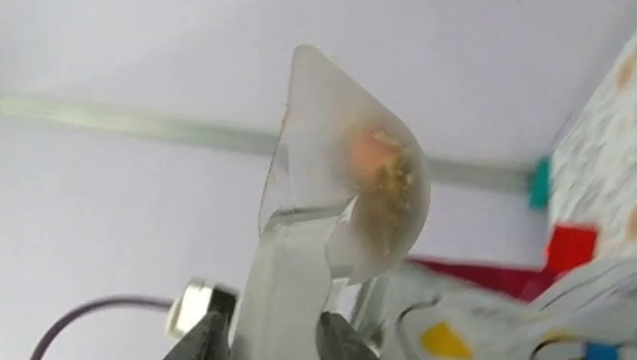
Depth of the point at (x=214, y=202) from the viewer (centimeters)?
I'd say 105.3 centimeters.
Estimate the real-world distance between the point at (x=41, y=73) and the point at (x=536, y=76). Use centimeters.
About 75.2 centimeters, straight-line.
Need depth of the point at (x=281, y=260) from the camera. Use centimeters.
It's 15.7 centimeters away.
Less than 63 centimeters between the lens and the point at (x=612, y=265)? True or false?
True.
What distance is the point at (x=41, y=73) from the camera at (centimeters)?
Somewhere near 104.0 centimeters.
Say the depth of the point at (x=492, y=221). Use centimeters.
The point at (x=492, y=221) sits about 106.1 centimeters away.
